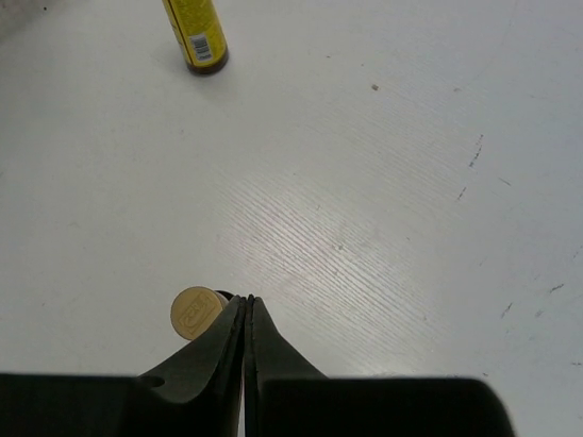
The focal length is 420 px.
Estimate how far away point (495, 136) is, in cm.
36.8
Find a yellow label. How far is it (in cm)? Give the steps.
Pixel: (197, 35)
Opposite edges: (176, 40), (221, 24)
Apparent size = sqrt((221 - 176)^2 + (40 - 24)^2) = 48 px
Actual size ≈ 4.2 cm
Depth = focal length * actual size / apparent size = 420 * 4.2 / 48 = 36.8 cm
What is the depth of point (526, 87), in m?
0.375
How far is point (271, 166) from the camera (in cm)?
38.6
